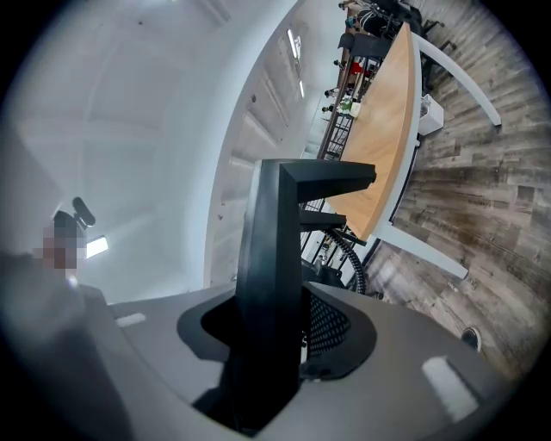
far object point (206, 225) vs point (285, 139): point (285, 139)
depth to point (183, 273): 235 cm
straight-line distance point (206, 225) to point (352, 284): 213 cm
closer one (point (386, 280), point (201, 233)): point (386, 280)
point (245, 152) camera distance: 441 cm
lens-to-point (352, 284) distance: 121 cm
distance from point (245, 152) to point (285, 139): 288 cm
